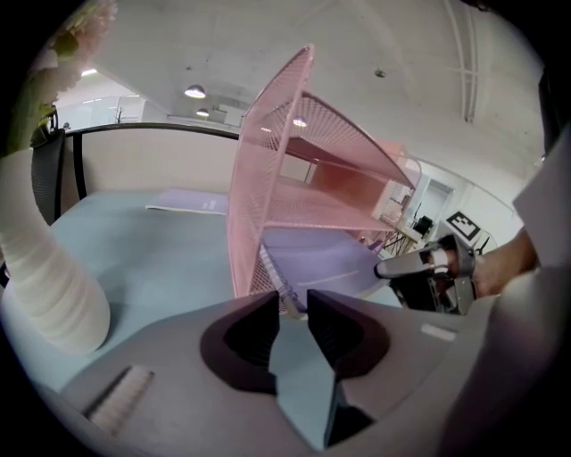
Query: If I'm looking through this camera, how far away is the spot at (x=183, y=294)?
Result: about 6.2 inches
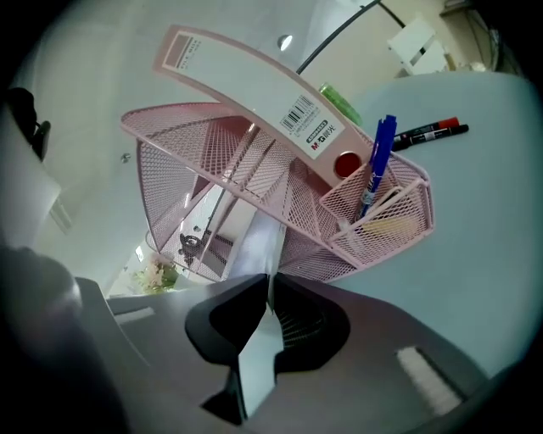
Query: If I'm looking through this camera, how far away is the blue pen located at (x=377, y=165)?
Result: about 3.5 inches
